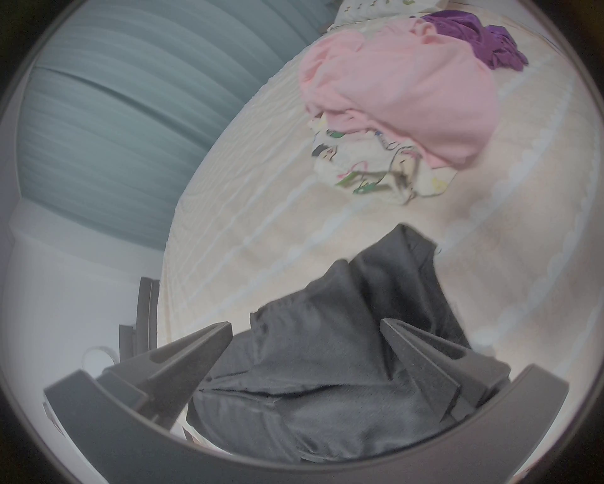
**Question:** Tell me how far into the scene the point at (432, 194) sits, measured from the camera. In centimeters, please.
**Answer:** The camera is 10.8 centimeters from the point at (432, 194).

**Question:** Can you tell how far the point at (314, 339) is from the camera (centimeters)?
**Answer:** Somewhere near 12.6 centimeters.

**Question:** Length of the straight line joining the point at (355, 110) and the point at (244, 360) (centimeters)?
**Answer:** approx 32.1 centimeters

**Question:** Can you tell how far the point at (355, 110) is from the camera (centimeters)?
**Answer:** 13.0 centimeters, roughly.

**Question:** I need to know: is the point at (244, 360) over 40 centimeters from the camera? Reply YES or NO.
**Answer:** NO

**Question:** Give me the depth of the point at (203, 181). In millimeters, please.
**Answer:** I'd estimate 669 millimeters.

